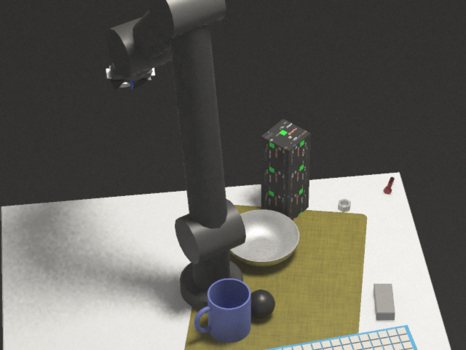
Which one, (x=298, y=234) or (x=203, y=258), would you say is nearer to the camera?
(x=203, y=258)

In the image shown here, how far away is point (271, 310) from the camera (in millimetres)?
3166

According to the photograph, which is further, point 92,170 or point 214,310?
point 92,170

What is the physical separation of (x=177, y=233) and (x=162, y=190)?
138.9cm

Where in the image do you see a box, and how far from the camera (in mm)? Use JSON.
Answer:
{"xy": [285, 169], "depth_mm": 3291}

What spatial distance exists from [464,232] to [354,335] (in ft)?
4.375

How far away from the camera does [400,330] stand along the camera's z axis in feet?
10.305

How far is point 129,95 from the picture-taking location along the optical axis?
15.946 feet

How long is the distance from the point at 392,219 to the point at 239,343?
0.477 m

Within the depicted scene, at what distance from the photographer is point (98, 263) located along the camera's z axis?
10.866 ft

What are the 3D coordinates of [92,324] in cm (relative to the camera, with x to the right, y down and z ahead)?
(-27.7, 29.4, 318.6)

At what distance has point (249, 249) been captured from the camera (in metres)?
3.333

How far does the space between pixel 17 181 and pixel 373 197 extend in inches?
56.87

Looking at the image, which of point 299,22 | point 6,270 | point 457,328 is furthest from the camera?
point 299,22

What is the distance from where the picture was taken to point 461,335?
4.121 metres

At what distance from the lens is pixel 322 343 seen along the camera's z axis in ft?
10.232

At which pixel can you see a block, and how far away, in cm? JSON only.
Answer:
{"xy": [384, 302], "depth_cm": 319.1}

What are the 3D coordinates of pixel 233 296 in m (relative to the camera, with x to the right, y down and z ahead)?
(0.001, 0.238, 3.172)

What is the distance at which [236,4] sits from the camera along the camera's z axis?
520.0 cm
